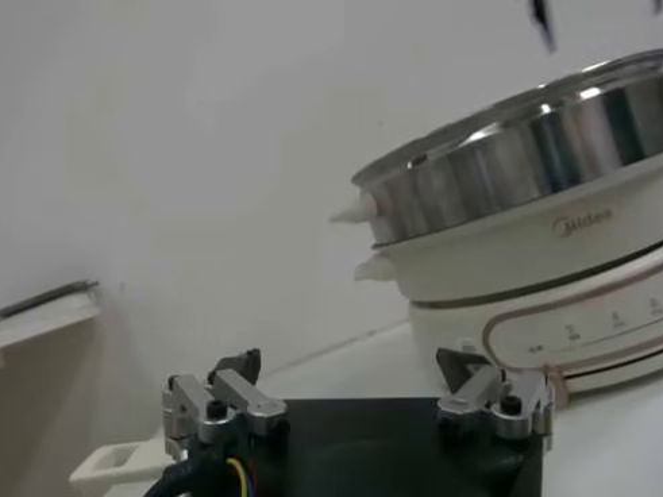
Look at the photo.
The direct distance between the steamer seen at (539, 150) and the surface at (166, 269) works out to 614 millimeters.
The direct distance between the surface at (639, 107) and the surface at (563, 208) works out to 89 millimeters.
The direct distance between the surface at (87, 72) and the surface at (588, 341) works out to 805 millimeters.
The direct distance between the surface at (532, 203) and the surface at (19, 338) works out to 610 millimeters.
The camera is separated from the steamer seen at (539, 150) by 301 millimeters.
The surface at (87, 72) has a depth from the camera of 730 millimeters.
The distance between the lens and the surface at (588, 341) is 302 millimeters.
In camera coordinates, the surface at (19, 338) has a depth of 557 millimeters.
